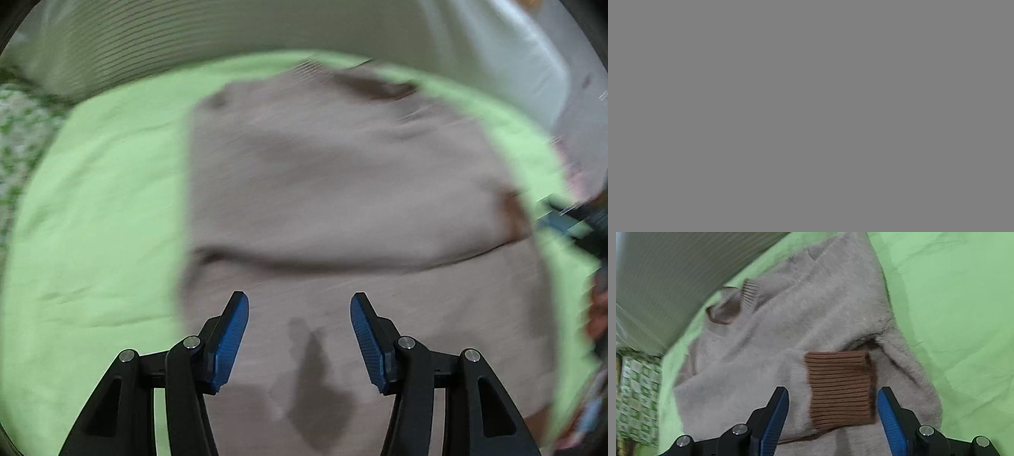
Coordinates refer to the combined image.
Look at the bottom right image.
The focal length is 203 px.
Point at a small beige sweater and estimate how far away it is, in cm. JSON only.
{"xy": [802, 332], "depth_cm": 22.9}
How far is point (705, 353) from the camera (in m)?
0.341
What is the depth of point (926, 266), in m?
0.190
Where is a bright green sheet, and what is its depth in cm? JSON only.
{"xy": [982, 286], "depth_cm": 15.2}
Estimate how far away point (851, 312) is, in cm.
19.8
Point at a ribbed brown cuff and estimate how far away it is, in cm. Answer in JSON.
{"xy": [841, 386], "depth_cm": 17.1}
